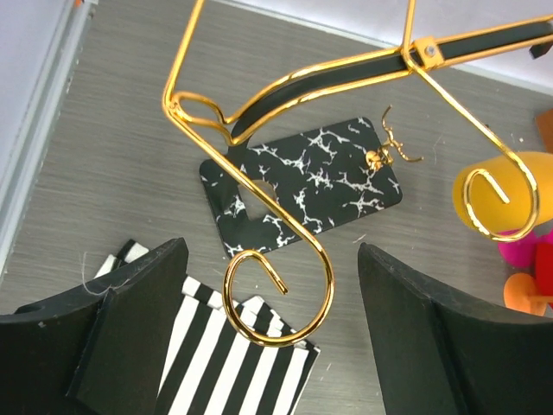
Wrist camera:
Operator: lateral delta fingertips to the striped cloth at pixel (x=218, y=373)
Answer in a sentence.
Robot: Taken left-right from the claw, the striped cloth is located 67 mm left.
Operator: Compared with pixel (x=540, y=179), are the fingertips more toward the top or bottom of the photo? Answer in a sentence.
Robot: The fingertips are nearer the bottom of the photo than pixel (x=540, y=179).
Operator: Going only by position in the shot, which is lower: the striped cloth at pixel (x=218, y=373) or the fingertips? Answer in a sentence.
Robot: In the shot, the striped cloth at pixel (x=218, y=373) appears lower than the fingertips.
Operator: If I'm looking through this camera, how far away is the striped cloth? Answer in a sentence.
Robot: The striped cloth has a depth from the camera of 396 mm.
